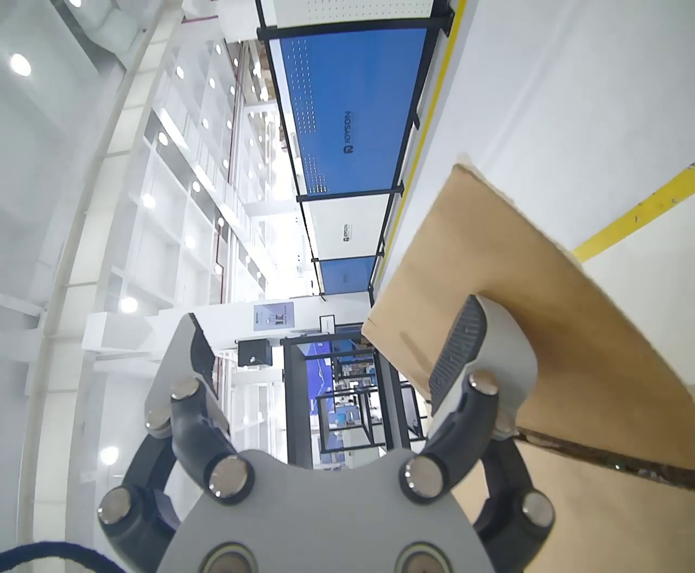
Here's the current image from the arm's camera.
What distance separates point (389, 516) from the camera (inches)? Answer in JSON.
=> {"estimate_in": 2.0}
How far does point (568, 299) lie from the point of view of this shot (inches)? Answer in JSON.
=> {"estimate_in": 3.2}
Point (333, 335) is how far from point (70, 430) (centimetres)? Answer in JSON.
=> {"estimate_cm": 342.7}
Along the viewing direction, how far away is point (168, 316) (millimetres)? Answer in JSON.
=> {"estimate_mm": 3632}
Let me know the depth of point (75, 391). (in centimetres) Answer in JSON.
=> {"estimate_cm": 256.4}
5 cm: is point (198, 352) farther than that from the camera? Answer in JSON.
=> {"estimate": true}
